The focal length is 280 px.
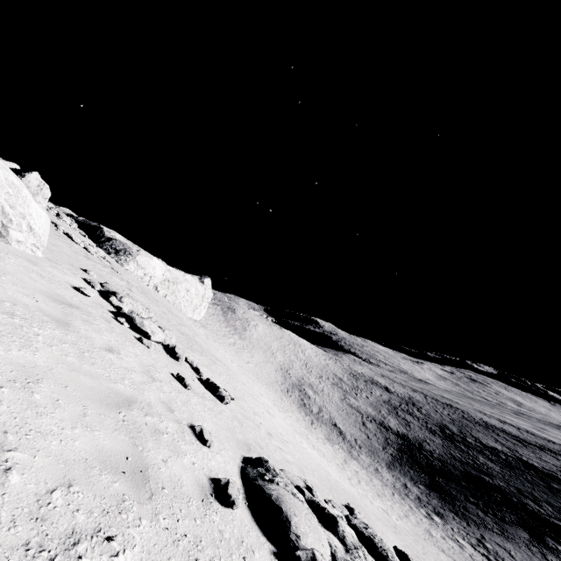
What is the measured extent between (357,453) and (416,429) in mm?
22441

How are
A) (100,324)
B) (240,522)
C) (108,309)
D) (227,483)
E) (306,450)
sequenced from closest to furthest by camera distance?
(240,522) → (227,483) → (100,324) → (108,309) → (306,450)

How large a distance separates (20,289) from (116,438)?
4550 millimetres

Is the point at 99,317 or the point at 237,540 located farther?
the point at 99,317

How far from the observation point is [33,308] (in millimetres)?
5645

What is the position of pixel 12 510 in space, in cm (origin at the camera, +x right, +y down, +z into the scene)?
(-199, 171, 208)

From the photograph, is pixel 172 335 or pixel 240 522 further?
pixel 172 335

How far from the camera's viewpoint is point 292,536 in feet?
14.1

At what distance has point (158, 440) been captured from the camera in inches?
178

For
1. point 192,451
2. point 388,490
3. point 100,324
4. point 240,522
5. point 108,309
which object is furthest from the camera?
point 388,490

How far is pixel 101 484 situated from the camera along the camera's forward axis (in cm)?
291

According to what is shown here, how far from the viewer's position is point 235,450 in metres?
6.88

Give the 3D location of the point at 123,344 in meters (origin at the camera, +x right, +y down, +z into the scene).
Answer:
(-4.36, 1.78, 7.77)

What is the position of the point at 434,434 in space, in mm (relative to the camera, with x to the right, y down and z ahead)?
(30644, 30644, 55875)

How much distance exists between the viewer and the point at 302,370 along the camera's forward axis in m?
64.2

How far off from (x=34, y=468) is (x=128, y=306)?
10229mm

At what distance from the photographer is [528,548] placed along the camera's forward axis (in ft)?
93.2

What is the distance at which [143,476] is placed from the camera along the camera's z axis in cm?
349

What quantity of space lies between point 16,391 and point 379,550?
940 centimetres

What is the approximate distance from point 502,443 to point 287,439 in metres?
70.4

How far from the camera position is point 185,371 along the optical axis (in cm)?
1052

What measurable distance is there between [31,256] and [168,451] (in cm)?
847

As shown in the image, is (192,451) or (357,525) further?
(357,525)
